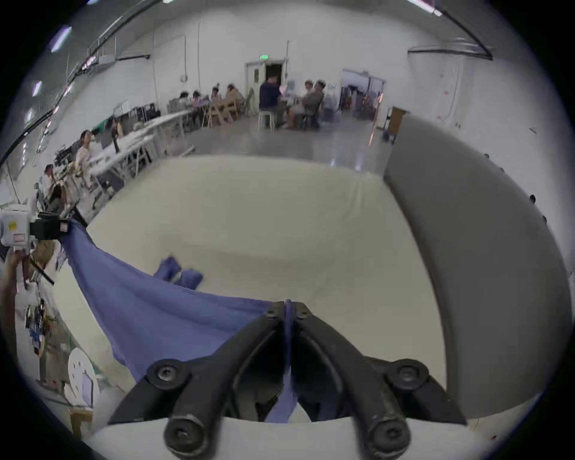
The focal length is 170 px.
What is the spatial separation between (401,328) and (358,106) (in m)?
7.384

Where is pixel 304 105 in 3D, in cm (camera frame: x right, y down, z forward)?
(38.1, -283.4, 320.6)

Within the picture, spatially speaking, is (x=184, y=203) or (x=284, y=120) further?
(x=284, y=120)

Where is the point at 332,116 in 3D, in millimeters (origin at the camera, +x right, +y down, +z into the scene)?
(1447, -3662, 4588)

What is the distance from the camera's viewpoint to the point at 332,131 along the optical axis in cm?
386.4

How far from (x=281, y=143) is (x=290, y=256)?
278.1 cm

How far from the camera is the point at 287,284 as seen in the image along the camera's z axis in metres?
0.523

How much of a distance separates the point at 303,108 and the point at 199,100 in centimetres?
292.8

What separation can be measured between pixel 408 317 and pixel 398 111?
5.339m

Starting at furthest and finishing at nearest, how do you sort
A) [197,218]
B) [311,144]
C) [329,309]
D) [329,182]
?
1. [311,144]
2. [329,182]
3. [197,218]
4. [329,309]

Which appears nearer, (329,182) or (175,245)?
(175,245)

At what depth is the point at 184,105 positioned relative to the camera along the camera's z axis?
3071 millimetres

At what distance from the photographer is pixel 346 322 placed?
0.440 meters

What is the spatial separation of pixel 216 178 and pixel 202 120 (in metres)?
4.485

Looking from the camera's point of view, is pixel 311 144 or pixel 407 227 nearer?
pixel 407 227

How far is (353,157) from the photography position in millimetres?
2671

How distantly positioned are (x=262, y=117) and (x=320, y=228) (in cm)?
383.9

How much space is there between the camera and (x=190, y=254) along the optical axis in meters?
0.568

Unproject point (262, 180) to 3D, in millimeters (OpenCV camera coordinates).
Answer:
(-140, -283, 937)

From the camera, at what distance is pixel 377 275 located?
552mm

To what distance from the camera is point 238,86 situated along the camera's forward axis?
4731 millimetres

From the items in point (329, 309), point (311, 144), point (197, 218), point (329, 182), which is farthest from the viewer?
point (311, 144)

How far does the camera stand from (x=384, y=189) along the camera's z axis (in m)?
0.970
